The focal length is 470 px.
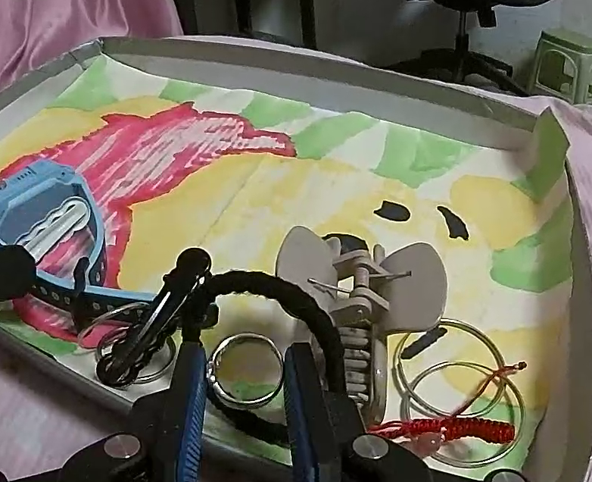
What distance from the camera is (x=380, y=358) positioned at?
0.411 feet

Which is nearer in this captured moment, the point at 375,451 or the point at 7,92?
the point at 375,451

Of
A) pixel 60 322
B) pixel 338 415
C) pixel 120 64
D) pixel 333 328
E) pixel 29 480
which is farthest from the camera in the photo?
pixel 120 64

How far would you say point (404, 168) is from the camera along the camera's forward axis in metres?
0.259

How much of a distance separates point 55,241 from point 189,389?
0.111m

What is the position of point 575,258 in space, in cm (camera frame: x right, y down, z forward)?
(12.2, 0.7, 17.5)

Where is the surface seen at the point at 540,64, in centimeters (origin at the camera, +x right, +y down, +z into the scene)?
(96.9, -67.3, 153.9)

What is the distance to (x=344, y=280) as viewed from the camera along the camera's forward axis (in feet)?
0.445

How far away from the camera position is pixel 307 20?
182.8 cm

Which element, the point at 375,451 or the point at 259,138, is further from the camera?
the point at 259,138

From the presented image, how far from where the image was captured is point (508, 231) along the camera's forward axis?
0.220m

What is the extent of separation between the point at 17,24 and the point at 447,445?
865mm

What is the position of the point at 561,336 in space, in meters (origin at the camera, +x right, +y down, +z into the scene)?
(0.104, 0.036, 0.157)

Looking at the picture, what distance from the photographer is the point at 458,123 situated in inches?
11.20

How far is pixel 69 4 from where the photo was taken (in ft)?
2.400

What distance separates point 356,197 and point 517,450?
144 millimetres

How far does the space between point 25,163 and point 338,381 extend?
0.239 meters

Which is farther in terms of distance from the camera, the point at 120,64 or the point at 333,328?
the point at 120,64

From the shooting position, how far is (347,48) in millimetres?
1906

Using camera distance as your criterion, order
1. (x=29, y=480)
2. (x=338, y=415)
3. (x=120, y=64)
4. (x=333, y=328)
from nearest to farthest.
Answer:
(x=29, y=480), (x=338, y=415), (x=333, y=328), (x=120, y=64)

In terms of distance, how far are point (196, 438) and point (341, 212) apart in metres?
0.151

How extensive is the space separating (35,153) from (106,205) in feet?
0.288

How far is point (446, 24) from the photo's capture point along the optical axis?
171.6 centimetres
